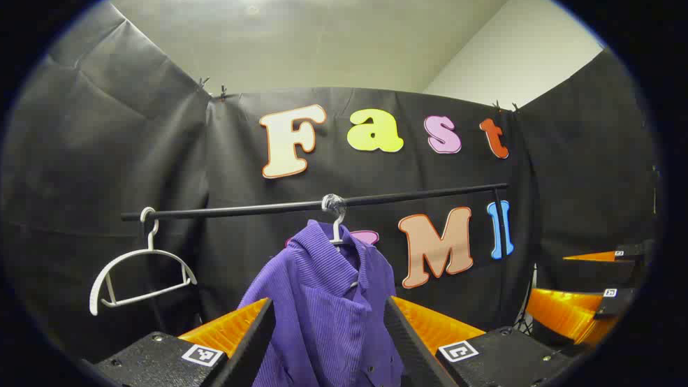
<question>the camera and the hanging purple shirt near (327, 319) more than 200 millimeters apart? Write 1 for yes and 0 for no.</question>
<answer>1</answer>
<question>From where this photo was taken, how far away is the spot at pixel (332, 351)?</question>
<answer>Roughly 229 millimeters</answer>
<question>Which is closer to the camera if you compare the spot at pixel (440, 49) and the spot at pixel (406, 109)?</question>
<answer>The spot at pixel (406, 109)</answer>
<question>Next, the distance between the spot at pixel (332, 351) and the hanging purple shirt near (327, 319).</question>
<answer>Roughly 57 millimeters</answer>
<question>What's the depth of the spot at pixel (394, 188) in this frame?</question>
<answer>Roughly 798 millimeters</answer>
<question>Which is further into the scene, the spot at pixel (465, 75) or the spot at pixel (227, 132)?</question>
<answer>The spot at pixel (465, 75)</answer>
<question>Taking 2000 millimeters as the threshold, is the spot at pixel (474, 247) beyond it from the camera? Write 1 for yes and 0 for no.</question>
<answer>0</answer>
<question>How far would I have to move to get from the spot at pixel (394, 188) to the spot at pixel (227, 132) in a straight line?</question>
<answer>Roughly 721 millimeters</answer>
